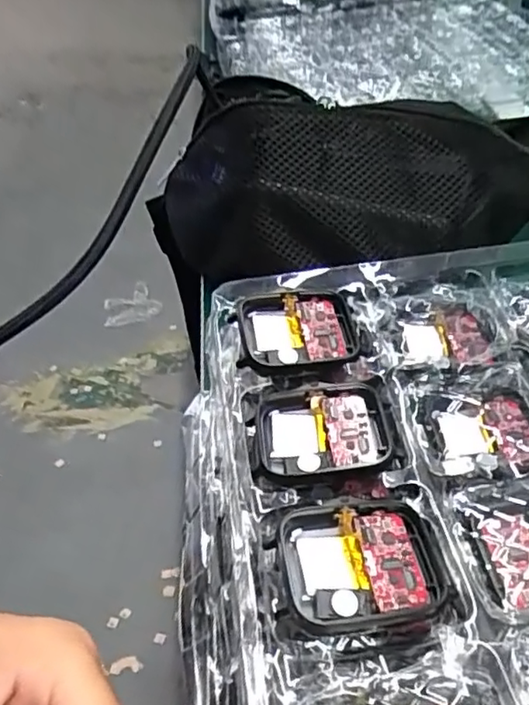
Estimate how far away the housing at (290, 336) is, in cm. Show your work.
Endpoints: (239, 331), (356, 331)
True span ≈ 4.5 cm
Span in the image = 356 − 239 = 117 px
Focal length ≈ 620 px
Distance from the camera = focal length × true span / span in the image = 620 × 4.5 / 117 = 23.8 cm
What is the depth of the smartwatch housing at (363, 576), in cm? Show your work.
Endpoints: (283, 569), (444, 569)
True span ≈ 4.5 cm
Span in the image = 444 − 283 = 161 px
Distance from the camera = focal length × true span / span in the image = 620 × 4.5 / 161 = 17.3 cm
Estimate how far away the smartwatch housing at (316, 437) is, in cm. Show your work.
Endpoints: (255, 440), (388, 421)
True span ≈ 4.6 cm
Span in the image = √((388 − 255)² + (440 − 421)²) = 134 px
Distance from the camera = focal length × true span / span in the image = 620 × 4.6 / 134 = 21.3 cm
